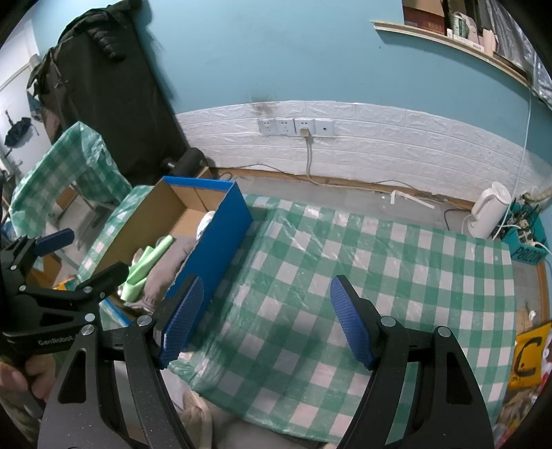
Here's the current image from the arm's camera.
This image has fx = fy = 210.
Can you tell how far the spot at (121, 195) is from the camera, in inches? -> 27.5 inches
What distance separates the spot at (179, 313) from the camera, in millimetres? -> 83 millimetres
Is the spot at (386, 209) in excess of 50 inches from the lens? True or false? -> False
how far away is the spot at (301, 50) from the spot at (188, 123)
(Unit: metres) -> 0.733 metres
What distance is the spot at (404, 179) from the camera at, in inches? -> 31.8 inches
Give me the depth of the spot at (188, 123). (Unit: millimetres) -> 1035 millimetres
